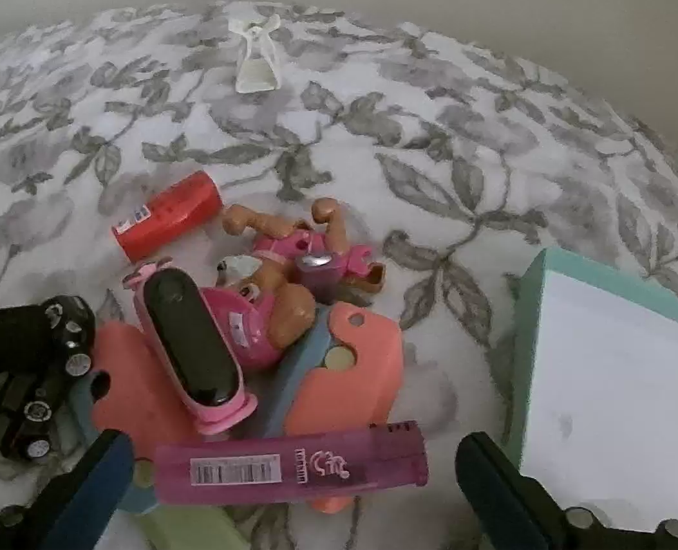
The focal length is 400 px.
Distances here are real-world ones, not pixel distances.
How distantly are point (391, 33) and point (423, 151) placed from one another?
0.179 m

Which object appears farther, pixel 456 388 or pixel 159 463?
pixel 456 388

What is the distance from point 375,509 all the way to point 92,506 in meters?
0.094

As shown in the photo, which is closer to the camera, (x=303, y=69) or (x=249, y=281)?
(x=249, y=281)

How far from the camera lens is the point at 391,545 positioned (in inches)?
4.52

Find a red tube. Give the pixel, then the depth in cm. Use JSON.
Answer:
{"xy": [167, 214], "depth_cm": 16.3}

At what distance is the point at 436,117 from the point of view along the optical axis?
0.240 metres

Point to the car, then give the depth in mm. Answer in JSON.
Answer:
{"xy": [27, 418], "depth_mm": 104}

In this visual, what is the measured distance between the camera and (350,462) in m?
0.103

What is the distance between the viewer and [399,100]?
0.247 meters

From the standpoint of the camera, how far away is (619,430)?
5.38 inches

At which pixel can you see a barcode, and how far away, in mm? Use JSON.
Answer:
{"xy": [235, 471], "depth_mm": 99}

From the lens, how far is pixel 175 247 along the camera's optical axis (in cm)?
17.5

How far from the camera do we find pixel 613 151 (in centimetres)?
25.0

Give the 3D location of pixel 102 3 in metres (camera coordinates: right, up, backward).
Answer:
(-0.323, 0.415, -0.401)

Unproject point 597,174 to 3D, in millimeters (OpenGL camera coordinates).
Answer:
(183, 75, -230)

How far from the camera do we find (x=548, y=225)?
0.196 m

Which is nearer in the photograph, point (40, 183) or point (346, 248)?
point (346, 248)

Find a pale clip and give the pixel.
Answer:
[256, 51]

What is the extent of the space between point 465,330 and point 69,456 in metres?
0.174

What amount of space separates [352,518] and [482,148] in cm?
21.0
